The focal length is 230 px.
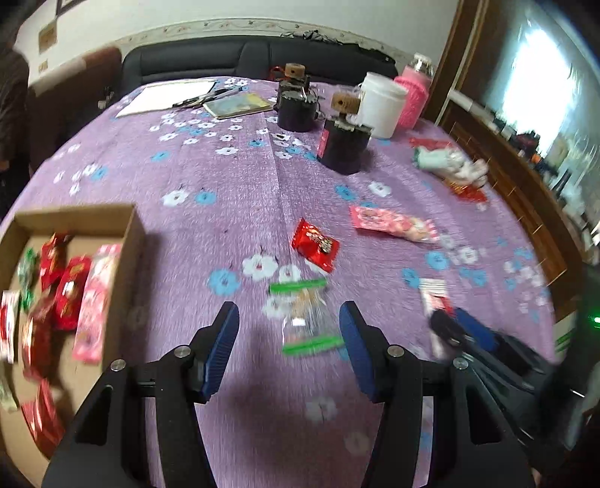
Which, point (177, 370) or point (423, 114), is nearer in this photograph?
point (177, 370)

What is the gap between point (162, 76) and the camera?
91.9 centimetres

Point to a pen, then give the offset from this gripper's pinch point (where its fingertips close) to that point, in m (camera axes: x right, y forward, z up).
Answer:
[203,99], offset (-0.158, 0.214, 0.306)

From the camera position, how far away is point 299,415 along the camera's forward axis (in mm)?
114

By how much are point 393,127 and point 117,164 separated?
429mm

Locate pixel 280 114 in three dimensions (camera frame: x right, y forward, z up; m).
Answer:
(-0.012, 0.302, 0.194)

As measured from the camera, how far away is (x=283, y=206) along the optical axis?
0.212m

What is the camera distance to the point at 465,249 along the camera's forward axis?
221mm

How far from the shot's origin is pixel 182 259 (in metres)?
0.165

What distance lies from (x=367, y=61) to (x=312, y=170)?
1336 mm

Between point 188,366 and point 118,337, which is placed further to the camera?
point 118,337

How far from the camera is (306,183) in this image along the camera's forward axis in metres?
0.236

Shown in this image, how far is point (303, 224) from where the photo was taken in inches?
7.36

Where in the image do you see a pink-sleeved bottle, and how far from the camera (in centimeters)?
(413, 97), 34.6 centimeters

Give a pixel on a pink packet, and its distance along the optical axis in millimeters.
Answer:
(394, 223), 204 millimeters

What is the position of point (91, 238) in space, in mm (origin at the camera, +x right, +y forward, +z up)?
(-181, 154, 7)

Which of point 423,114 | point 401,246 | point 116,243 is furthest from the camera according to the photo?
point 423,114

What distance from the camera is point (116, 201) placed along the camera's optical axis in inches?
7.32

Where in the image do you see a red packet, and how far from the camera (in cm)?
(315, 244), 17.9 cm

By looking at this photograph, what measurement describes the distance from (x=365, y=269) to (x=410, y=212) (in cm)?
10.7

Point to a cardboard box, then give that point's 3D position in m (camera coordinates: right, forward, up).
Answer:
[129,232], at (-0.111, 0.133, 0.009)

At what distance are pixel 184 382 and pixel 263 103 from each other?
0.417m

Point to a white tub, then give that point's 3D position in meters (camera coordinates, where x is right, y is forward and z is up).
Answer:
(378,103), at (0.145, 0.301, 0.229)
